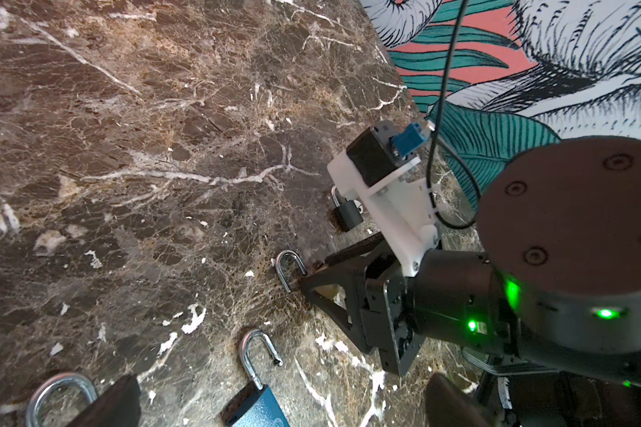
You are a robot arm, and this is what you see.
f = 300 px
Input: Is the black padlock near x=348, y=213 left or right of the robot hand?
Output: Pretty sure it's right.
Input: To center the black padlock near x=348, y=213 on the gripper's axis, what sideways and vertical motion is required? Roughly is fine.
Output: You'd move 8 cm right and 5 cm down.
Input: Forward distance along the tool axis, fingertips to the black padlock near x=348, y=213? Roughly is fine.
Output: I'd say 24 cm.
